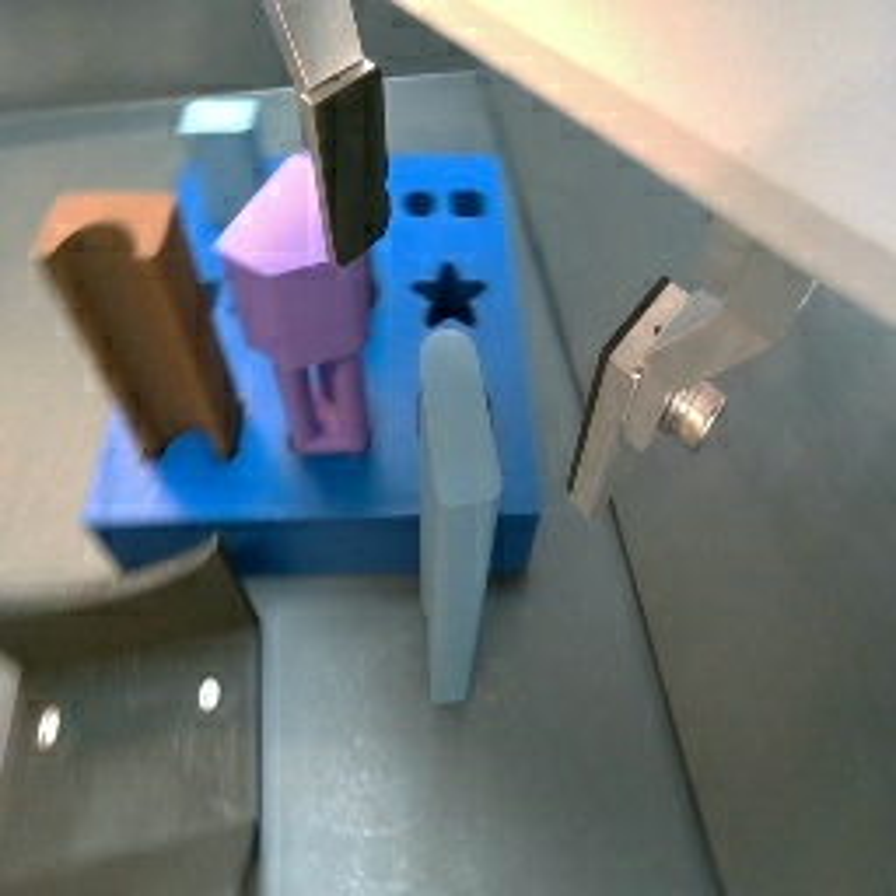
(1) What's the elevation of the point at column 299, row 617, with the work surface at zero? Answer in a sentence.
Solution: Its height is 0.0 centimetres.
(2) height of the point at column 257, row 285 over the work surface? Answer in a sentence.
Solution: It's 14.5 centimetres up.
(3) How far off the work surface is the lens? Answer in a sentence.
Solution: The camera is at 28.7 centimetres.
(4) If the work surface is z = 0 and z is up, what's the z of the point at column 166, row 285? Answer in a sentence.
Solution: It's 13.8 centimetres up.
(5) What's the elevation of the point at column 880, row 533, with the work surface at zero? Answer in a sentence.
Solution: It's 8.9 centimetres up.
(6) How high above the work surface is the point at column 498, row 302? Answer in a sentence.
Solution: Its height is 4.9 centimetres.
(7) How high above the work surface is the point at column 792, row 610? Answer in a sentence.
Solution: Its height is 5.8 centimetres.
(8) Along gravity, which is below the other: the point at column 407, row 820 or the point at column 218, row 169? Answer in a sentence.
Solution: The point at column 407, row 820 is lower.
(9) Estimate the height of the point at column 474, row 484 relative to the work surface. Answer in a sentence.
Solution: It's 15.0 centimetres up.
